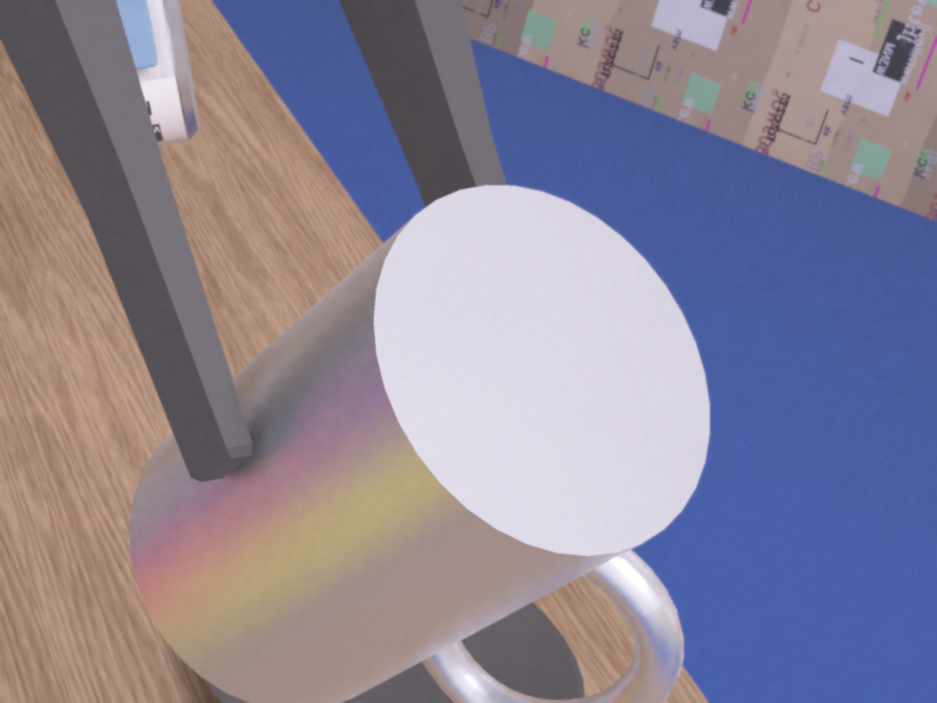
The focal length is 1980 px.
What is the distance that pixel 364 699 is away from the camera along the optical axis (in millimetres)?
860

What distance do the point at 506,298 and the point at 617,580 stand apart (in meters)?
0.06

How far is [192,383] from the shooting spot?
15.14 inches

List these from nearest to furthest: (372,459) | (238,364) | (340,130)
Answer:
(372,459)
(238,364)
(340,130)

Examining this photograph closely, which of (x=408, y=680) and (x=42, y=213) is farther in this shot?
(x=42, y=213)

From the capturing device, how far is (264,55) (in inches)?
138.18

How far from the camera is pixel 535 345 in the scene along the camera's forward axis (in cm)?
36.6

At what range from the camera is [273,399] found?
1.247 ft

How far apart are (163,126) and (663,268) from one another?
238.0 cm

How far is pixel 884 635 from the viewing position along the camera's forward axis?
7.943 feet

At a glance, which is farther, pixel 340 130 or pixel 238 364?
pixel 340 130

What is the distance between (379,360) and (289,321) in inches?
31.24

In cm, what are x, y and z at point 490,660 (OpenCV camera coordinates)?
(1.0, 14.1, 89.9)

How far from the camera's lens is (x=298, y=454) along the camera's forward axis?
14.57 inches

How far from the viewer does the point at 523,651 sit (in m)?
0.90

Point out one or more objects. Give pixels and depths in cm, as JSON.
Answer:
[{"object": "mug", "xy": [438, 464], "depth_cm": 34.4}]

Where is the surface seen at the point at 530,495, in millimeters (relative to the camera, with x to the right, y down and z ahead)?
(11, 26, 352)

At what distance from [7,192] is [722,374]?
1.84 meters
